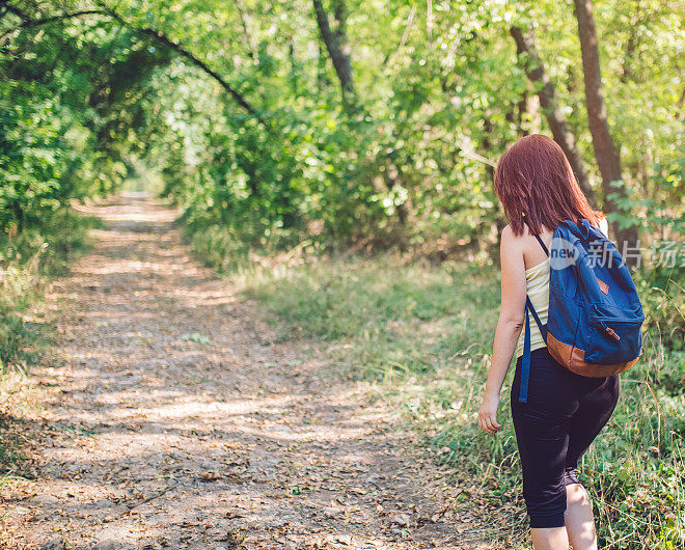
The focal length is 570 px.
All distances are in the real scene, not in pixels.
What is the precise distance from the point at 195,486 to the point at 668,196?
603 centimetres

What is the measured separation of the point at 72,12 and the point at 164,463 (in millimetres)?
7975

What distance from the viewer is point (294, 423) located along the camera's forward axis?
197 inches

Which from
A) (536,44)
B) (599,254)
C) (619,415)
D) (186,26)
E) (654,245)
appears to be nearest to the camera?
(599,254)

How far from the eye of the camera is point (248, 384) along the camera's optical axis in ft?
19.3

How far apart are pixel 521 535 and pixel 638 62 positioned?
8622 mm

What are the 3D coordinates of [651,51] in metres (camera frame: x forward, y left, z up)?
(9.12, -5.13, 3.72)

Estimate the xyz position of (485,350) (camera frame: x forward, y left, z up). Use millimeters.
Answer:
(5578, -1408, -739)

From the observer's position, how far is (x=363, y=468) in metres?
4.28

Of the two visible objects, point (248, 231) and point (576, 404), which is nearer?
point (576, 404)

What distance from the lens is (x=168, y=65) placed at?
39.9 ft

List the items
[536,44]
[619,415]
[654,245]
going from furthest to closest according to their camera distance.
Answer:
[536,44]
[654,245]
[619,415]

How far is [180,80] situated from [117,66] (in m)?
1.32

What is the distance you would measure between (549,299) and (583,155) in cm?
810

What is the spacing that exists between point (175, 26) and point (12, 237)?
447 centimetres

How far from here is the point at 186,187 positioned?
55.6ft

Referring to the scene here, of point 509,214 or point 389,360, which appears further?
point 389,360

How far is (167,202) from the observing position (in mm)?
26693

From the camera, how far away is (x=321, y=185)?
10270mm

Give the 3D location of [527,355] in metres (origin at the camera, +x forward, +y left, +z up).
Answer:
(2.31, -0.76, -0.33)

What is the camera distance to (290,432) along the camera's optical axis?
485 cm

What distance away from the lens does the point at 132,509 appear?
365cm
